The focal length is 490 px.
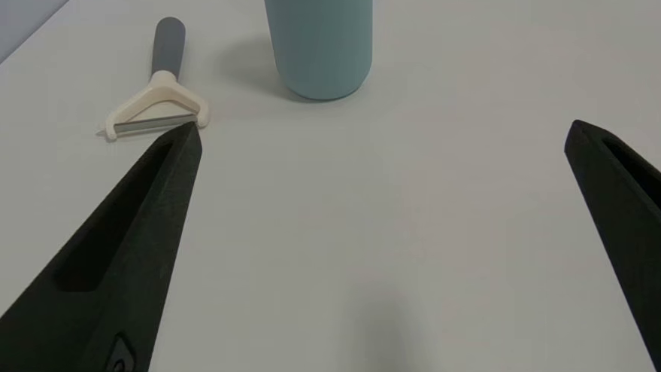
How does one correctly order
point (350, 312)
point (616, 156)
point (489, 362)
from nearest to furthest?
point (616, 156), point (489, 362), point (350, 312)

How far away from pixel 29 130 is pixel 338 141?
21.5 centimetres

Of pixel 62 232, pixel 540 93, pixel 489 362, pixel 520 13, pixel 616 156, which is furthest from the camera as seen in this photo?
pixel 520 13

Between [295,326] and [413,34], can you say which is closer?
[295,326]

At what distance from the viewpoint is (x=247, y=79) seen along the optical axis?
367 mm

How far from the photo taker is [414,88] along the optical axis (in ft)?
1.112

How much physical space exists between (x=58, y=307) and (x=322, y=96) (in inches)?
10.65

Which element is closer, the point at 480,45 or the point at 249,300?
the point at 249,300

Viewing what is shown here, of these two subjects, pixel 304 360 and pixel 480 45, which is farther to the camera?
pixel 480 45

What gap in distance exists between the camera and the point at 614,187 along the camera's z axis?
0.323 feet

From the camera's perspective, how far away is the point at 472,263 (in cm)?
22.7

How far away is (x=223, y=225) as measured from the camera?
0.851ft

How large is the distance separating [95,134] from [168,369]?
0.189 meters

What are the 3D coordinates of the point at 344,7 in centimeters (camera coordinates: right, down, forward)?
(0.8, -10.7, 28.5)

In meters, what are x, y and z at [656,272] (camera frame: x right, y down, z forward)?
(0.059, 0.016, 0.085)

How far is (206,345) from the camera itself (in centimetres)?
21.0

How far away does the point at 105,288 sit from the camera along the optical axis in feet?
0.250

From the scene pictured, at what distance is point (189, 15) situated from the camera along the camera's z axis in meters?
0.462

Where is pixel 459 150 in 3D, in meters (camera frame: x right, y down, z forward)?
(0.078, -0.021, 0.287)

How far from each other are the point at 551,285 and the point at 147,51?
36.0cm

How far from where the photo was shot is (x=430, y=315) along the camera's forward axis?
0.688ft

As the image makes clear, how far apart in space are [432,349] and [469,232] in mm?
67

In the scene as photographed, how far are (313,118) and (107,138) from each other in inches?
5.37
